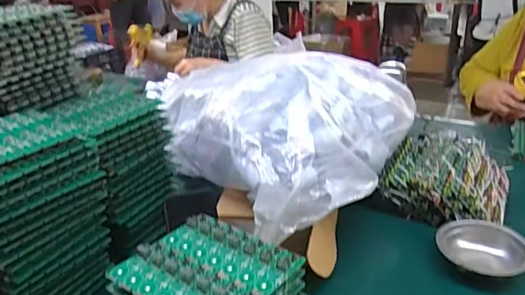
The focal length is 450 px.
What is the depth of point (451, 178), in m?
0.78
